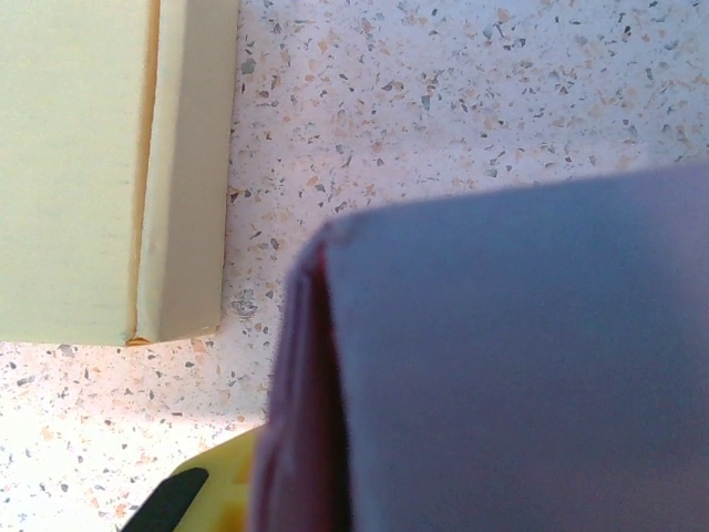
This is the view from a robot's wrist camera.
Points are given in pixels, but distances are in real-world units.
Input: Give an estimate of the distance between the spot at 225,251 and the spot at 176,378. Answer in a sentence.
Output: The Euclidean distance from the spot at 225,251 to the spot at 176,378 measures 0.041 meters.
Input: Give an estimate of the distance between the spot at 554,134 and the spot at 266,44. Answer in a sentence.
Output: The Euclidean distance from the spot at 554,134 to the spot at 266,44 measures 0.090 meters.
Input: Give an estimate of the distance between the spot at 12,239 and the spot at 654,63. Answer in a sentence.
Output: The Euclidean distance from the spot at 12,239 to the spot at 654,63 measures 0.170 meters.
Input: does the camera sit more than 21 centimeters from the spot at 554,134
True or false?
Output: false
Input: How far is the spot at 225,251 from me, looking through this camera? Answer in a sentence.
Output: The distance from the camera to the spot at 225,251 is 0.128 meters.
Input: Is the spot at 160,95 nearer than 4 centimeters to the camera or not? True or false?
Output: false
